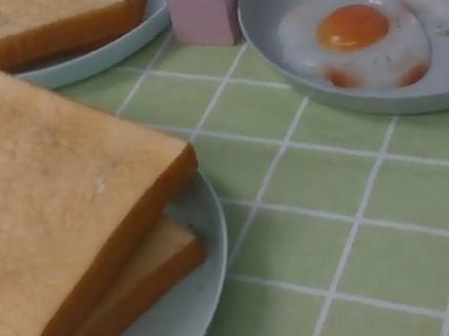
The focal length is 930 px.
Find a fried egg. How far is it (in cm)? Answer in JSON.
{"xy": [352, 36], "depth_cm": 47.9}
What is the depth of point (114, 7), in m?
0.496
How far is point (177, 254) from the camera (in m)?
0.383
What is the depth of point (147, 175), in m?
0.378
